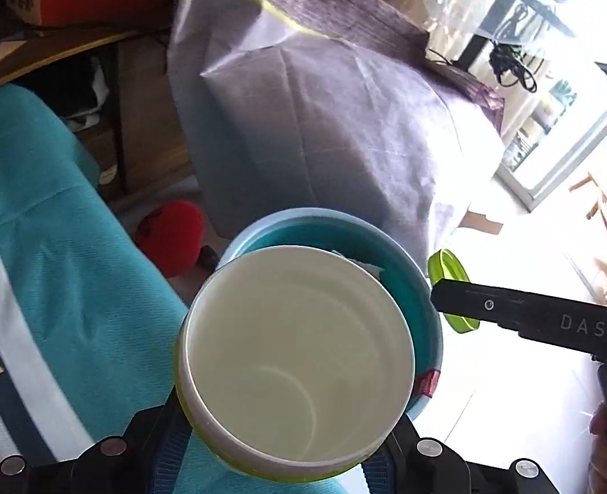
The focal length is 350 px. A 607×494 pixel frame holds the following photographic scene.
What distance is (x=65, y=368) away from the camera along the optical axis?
162 millimetres

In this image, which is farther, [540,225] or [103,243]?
[540,225]

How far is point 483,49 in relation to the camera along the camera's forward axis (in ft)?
1.921

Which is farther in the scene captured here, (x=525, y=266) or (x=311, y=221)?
(x=525, y=266)

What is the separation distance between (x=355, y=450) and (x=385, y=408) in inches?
0.51

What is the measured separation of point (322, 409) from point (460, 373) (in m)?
0.912

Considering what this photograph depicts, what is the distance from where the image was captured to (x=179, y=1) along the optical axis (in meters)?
0.318

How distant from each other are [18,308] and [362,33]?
632 millimetres

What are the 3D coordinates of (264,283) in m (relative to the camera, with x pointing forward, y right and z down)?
(0.093, -0.010, 0.010)

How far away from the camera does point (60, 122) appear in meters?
0.349

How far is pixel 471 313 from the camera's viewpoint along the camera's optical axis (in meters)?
0.164

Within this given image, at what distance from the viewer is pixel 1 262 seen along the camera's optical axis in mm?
178

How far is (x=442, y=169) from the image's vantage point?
0.431 meters

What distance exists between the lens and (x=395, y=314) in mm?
91

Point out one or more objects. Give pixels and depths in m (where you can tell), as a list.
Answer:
- empty white plastic tub (295, 363): 0.089 m
- bin (426, 318): 0.347 m
- lid (446, 272)

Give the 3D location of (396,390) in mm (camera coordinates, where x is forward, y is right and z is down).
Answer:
(79, 24, 34)

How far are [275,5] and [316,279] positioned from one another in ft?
1.414

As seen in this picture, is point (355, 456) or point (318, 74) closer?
point (355, 456)
